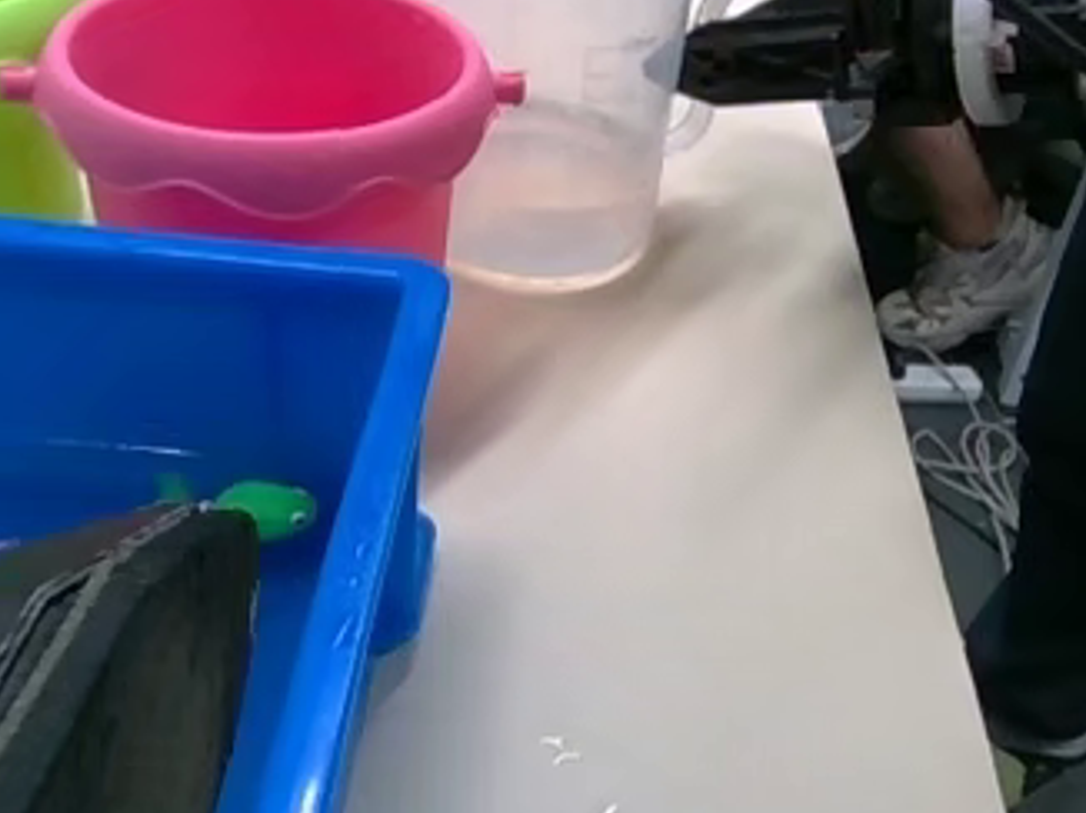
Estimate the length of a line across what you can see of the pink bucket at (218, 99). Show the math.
Actual size ≈ 12.0 cm
Opposite edges: (1, 75), (484, 129)
Size in the image = √((484 − 1)² + (129 − 75)²) = 486 px
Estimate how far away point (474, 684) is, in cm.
30.3
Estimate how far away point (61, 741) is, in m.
0.063
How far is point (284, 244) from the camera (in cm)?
28.6
